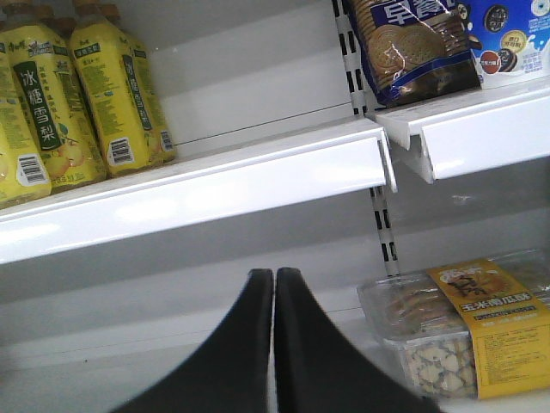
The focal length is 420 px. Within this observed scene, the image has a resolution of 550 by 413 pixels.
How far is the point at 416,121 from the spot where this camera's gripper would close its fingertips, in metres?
0.140

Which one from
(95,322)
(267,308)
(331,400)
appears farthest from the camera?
(95,322)

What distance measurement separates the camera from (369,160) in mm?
242

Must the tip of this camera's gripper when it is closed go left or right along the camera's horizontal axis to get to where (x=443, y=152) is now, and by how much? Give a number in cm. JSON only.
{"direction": "right", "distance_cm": 8.4}

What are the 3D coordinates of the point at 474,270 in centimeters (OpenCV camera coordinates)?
(23.0, 8.8, 49.3)

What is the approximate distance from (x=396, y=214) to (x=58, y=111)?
0.441 metres

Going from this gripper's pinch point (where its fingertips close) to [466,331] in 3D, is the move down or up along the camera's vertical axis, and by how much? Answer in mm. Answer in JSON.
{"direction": "down", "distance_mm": 96}

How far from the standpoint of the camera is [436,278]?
50.1 cm

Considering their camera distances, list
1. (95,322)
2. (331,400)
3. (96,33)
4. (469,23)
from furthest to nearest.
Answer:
(95,322) > (96,33) > (469,23) > (331,400)

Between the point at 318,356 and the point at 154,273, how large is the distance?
2.147 ft

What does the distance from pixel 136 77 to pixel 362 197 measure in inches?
13.45

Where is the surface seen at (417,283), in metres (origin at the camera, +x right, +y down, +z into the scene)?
(0.171, 0.107, 0.512)

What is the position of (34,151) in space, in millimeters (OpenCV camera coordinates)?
(-235, -42, 422)

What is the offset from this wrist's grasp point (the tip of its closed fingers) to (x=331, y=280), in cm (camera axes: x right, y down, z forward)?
(8.5, 9.9, 51.7)

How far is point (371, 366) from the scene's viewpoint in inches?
2.88

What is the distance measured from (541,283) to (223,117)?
0.433 m

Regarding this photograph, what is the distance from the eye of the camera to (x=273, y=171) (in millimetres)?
253

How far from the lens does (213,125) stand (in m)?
0.611

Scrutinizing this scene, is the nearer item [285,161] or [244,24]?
[285,161]

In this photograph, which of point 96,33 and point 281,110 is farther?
point 281,110

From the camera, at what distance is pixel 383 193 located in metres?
0.595

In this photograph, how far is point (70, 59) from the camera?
492 mm

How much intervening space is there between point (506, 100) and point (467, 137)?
2.6 cm

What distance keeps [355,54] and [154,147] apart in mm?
289

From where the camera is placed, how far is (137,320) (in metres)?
0.713

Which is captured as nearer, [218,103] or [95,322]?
[218,103]

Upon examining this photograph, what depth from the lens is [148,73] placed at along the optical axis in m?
0.590
